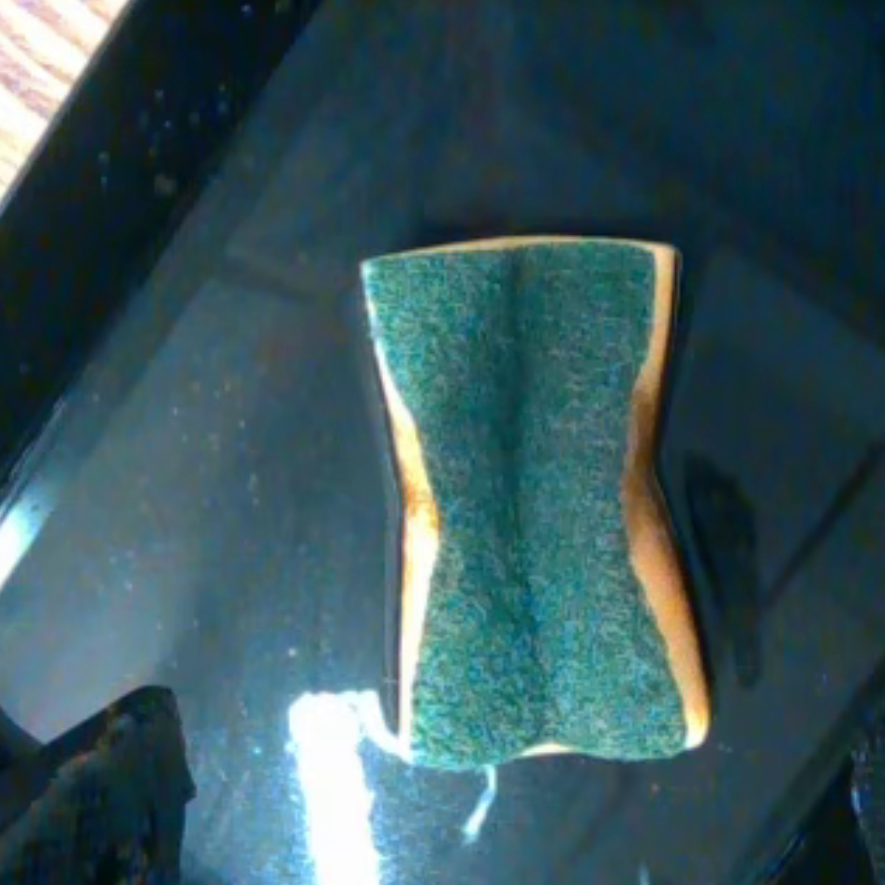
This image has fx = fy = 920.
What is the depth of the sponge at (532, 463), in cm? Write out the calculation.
Physical size ~ 8.7 cm
Opposite edges: (519, 237), (549, 753)
Apparent size = sqrt((549 - 519)**2 + (753 - 237)**2) = 517 px
Depth = focal length * physical size / apparent size = 920 * 8.7 / 517 = 15.5 cm
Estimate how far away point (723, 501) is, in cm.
18.0
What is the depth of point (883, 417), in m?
0.177
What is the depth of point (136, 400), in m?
0.189
